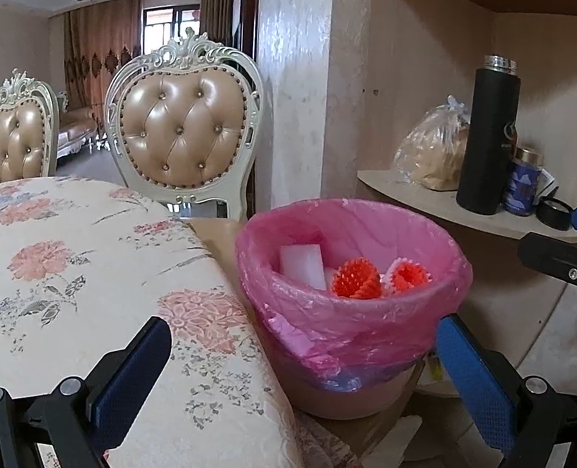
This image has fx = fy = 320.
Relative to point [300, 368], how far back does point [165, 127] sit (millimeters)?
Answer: 621 mm
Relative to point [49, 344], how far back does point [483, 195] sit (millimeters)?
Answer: 166 mm
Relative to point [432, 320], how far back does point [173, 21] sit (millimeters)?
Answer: 3798 mm
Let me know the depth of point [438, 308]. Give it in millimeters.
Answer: 255 mm
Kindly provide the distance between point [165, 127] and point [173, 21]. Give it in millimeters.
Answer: 4696 mm
